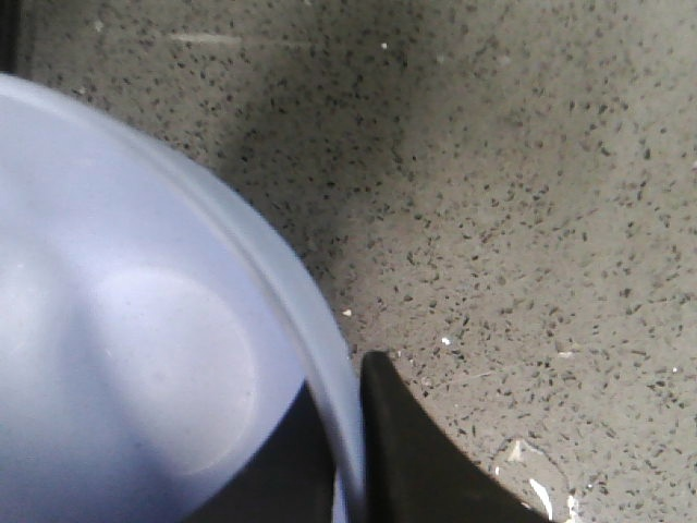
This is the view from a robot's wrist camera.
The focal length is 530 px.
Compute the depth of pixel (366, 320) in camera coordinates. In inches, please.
roughly 7.6in
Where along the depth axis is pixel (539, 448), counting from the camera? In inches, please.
roughly 7.3in
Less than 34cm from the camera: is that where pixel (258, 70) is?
yes
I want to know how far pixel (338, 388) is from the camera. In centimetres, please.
roughly 8.5cm
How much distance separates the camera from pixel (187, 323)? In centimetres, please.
roughly 15.1cm
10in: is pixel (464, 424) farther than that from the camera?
no
